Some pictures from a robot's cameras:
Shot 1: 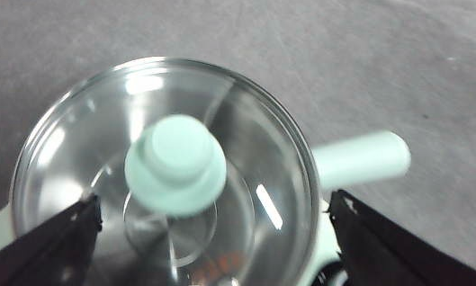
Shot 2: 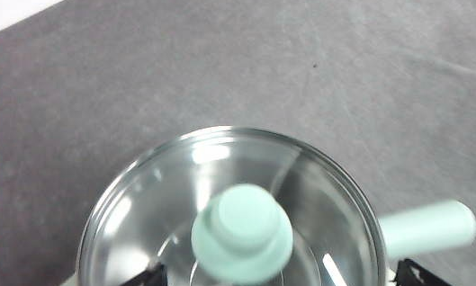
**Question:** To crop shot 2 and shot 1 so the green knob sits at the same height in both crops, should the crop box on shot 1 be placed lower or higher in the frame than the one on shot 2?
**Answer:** higher

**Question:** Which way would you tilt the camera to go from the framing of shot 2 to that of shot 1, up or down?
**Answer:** down

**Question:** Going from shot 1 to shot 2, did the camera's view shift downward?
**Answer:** no

